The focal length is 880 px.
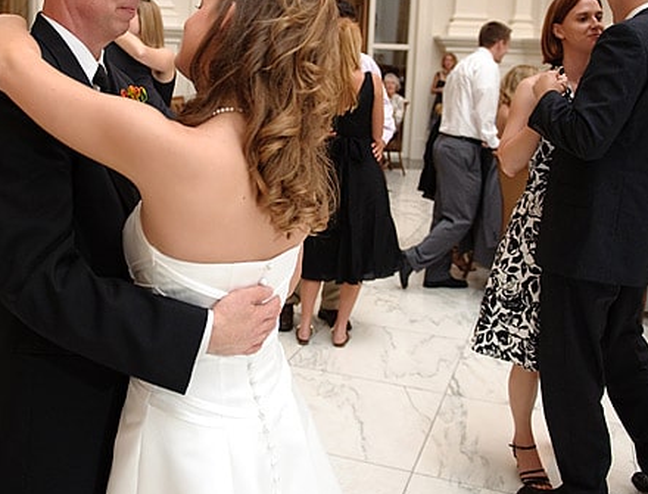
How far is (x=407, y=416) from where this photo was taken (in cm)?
336

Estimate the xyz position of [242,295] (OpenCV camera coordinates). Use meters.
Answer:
(-0.12, 0.07, 1.30)

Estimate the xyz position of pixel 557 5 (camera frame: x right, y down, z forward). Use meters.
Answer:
(0.68, -0.71, 2.64)

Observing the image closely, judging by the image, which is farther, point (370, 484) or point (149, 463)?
point (370, 484)

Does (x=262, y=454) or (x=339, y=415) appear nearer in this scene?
(x=262, y=454)

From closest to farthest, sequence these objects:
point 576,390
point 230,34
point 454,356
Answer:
point 230,34
point 576,390
point 454,356

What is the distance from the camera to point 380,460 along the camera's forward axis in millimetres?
2968

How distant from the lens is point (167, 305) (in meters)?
1.26

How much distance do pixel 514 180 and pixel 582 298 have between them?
2.19m

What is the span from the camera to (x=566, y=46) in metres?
2.66

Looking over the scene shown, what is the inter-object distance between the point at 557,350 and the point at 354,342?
1.73m

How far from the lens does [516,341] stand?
2798 millimetres

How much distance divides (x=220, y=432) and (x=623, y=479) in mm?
2017

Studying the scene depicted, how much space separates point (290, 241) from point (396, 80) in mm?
8568

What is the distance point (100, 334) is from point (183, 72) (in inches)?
16.4

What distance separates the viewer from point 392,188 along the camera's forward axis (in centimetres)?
888

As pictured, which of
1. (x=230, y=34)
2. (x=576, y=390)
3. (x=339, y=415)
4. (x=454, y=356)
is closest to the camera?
(x=230, y=34)

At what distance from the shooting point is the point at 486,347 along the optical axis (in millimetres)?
2856

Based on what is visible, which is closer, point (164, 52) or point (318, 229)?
point (318, 229)

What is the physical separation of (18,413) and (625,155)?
172 cm

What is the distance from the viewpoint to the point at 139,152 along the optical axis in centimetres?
116

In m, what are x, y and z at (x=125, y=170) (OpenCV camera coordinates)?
(-0.27, -0.10, 1.19)

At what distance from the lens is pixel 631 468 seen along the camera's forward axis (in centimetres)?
304
